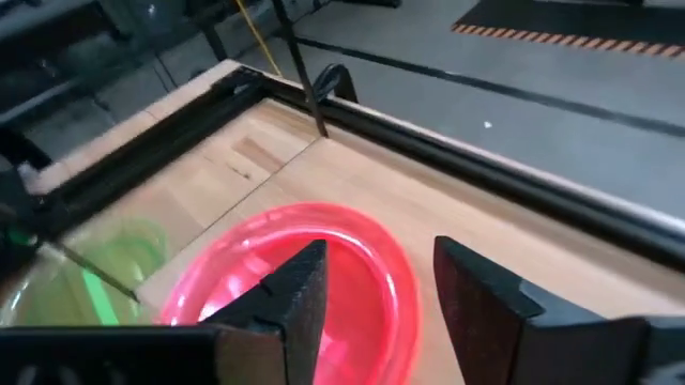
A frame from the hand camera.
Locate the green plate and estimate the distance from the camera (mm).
(80, 272), 336 mm
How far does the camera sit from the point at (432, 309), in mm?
223
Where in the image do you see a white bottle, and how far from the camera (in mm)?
not visible
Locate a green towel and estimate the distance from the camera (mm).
no green towel in this image
